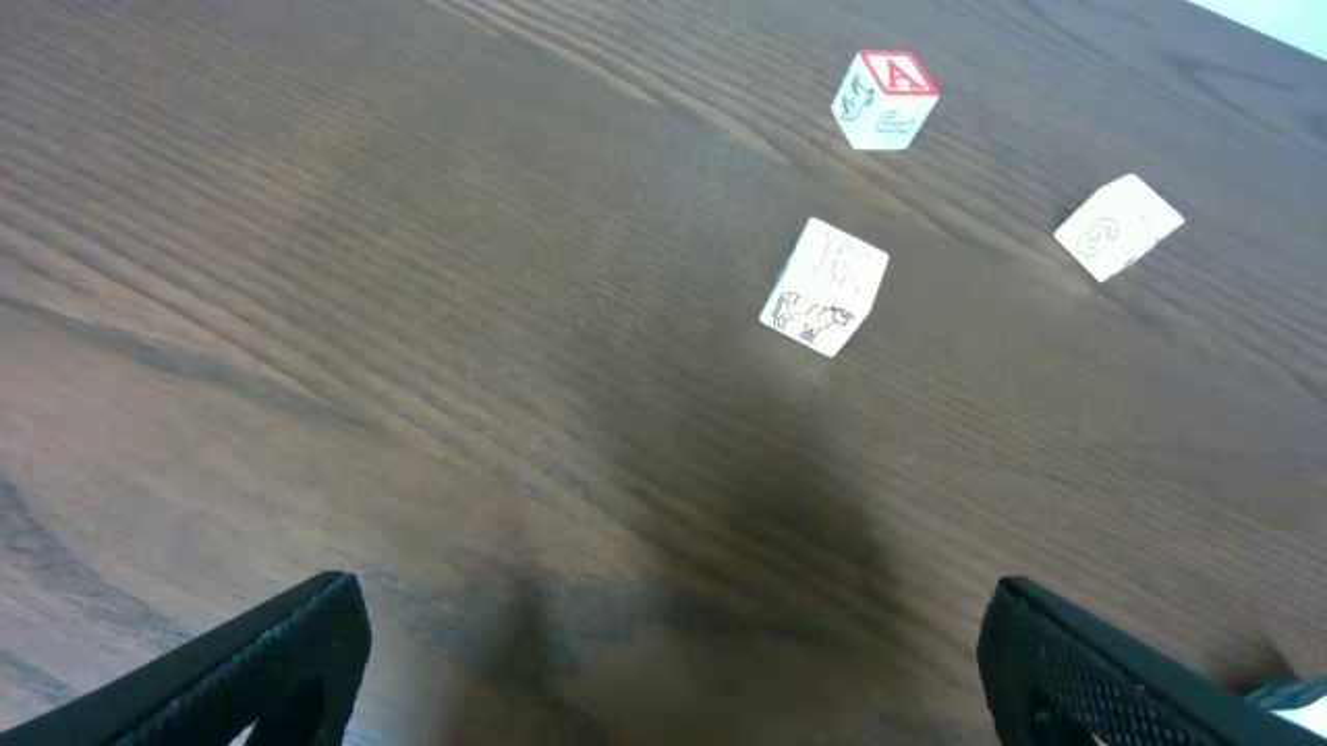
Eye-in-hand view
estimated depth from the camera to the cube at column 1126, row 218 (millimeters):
279
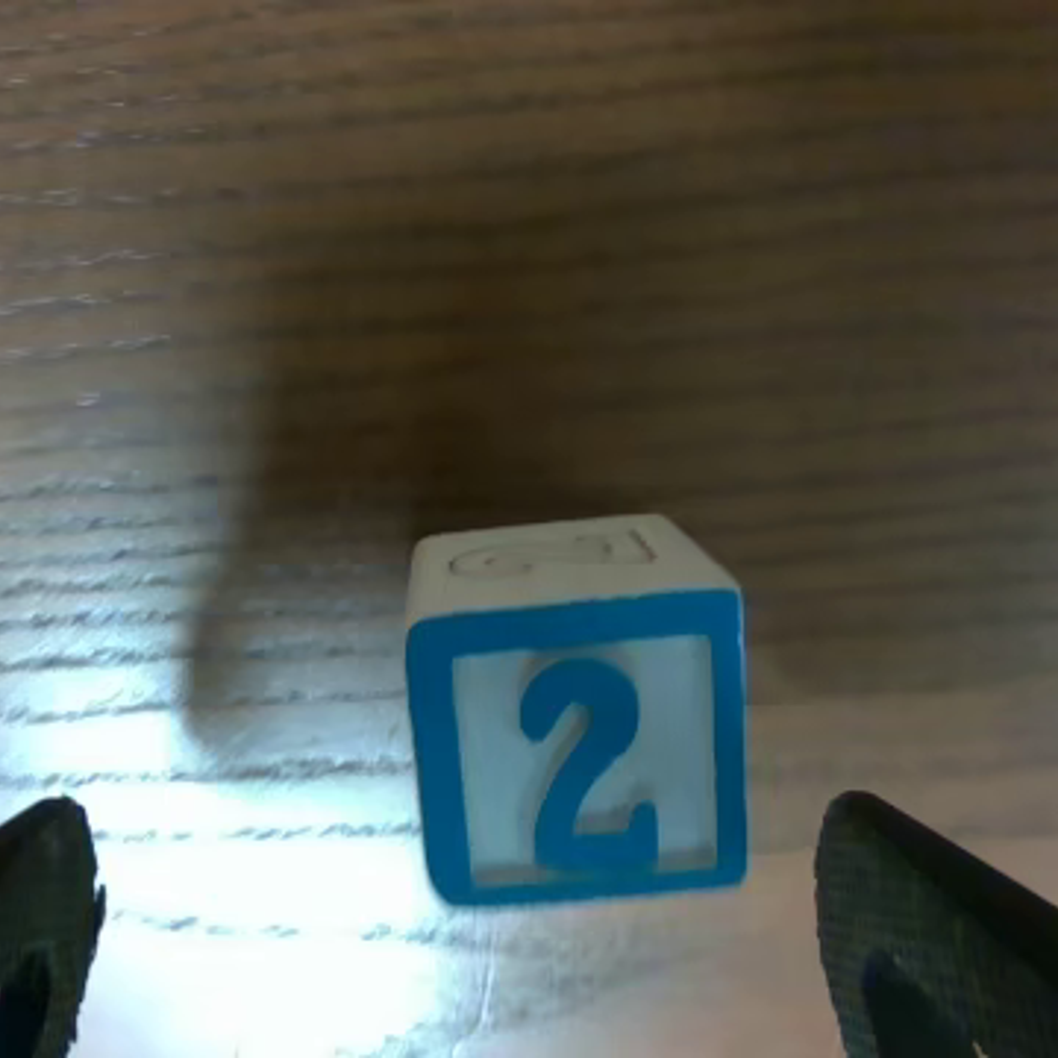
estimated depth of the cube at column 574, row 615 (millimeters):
80
